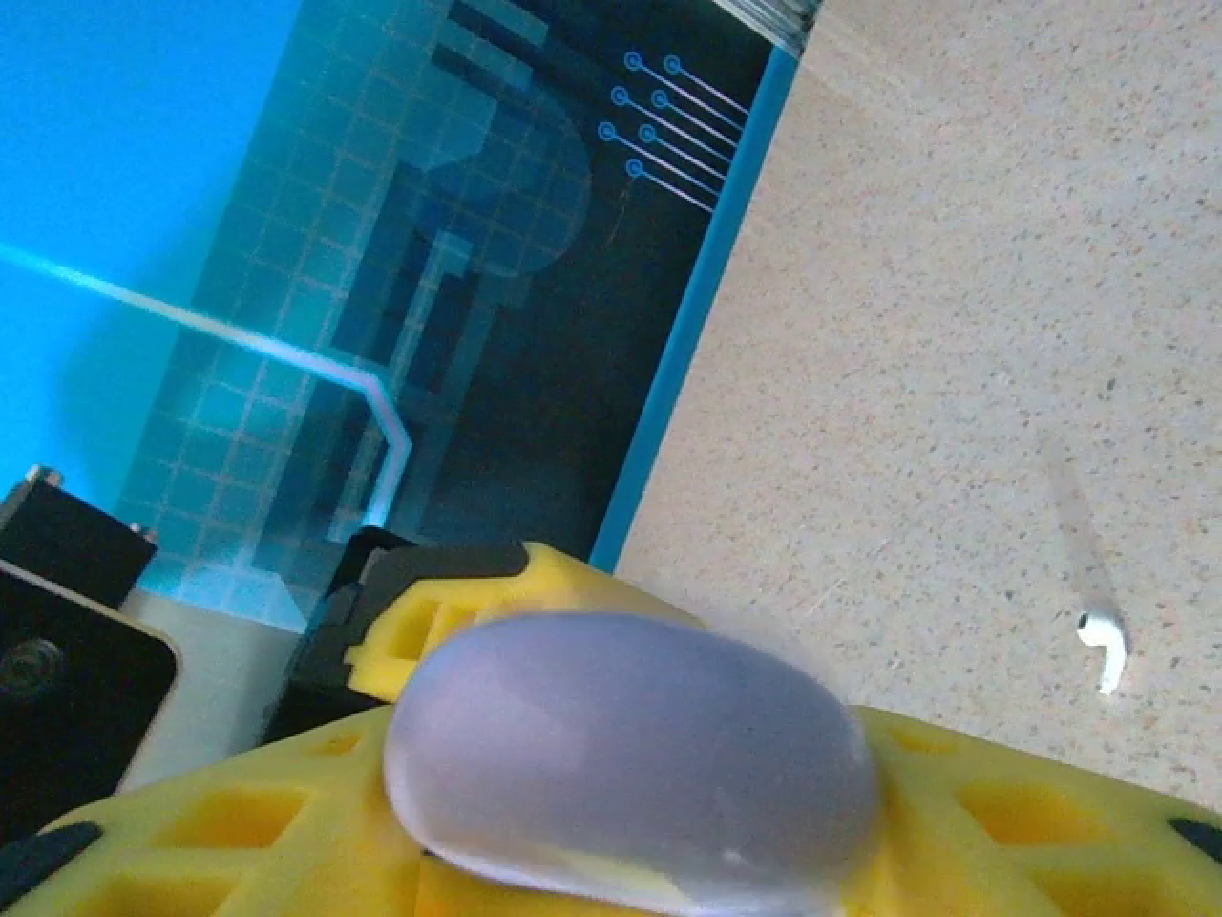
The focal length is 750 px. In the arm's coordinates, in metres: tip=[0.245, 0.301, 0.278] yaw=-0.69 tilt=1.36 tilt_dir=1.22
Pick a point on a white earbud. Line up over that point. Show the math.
White earbud: pixel (1100, 629)
Going straight down, the gripper lands: right of the image
Gap right in the image ≈ -0.047 m
Gap up in the image ≈ 0.110 m
Image right, in the arm's axes = (cos(yaw), sin(yaw)) = (cos(-0.69), sin(-0.69)) = (0.771, -0.637)
Image up, in the arm's axes = (-sin(yaw), cos(yaw)) = (0.637, 0.771)
Move = gap right × image right + gap up × image up = -0.047 × (0.771, -0.637) + 0.110 × (0.637, 0.771) = (0.034, 0.115) m
Target = tip + move = (0.245, 0.301) + (0.034, 0.115) = (0.279, 0.416) m
Distance to move = √(0.034² + 0.115²) = 0.120 m
Lined up before the move (within 0.02 m)? 0.120 ≥ 0.02, so no
